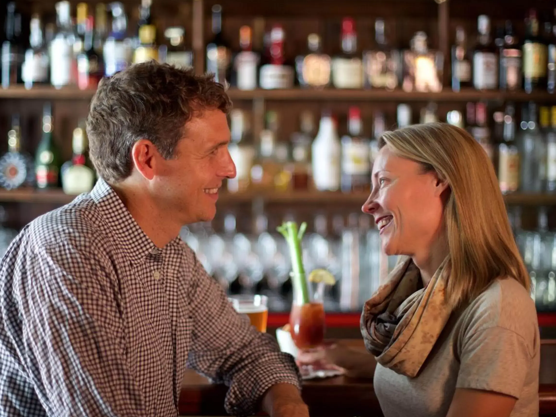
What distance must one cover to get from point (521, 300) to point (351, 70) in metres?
2.21

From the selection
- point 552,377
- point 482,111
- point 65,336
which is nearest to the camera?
point 65,336

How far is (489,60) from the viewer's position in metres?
3.22

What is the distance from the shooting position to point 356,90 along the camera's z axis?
3202 mm

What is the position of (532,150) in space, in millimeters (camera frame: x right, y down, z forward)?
(1128, -259, 3331)

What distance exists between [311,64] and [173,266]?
2.07 meters

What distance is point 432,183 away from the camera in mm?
1322

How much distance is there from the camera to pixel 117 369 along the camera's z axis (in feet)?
3.58

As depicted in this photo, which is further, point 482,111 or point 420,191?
point 482,111

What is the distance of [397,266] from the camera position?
4.89ft

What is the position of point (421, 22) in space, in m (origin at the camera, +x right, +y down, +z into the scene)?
(0.67, -0.87, 3.50)

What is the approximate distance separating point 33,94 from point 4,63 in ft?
0.69

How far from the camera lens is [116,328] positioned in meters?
1.13

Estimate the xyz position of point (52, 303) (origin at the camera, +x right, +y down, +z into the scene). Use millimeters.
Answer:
(-324, 136, 1077)

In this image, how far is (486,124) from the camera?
3.47 meters

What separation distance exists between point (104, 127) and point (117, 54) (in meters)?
1.99

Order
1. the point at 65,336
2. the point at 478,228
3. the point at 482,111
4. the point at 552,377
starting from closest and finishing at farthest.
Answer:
1. the point at 65,336
2. the point at 478,228
3. the point at 552,377
4. the point at 482,111

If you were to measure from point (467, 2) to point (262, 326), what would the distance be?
87.2 inches

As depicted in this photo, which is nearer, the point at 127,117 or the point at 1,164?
the point at 127,117

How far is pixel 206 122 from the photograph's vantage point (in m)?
1.34

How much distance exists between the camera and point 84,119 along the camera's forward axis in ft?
11.5

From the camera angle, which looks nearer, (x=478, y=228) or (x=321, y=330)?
(x=478, y=228)

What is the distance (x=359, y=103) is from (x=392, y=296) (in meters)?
2.17
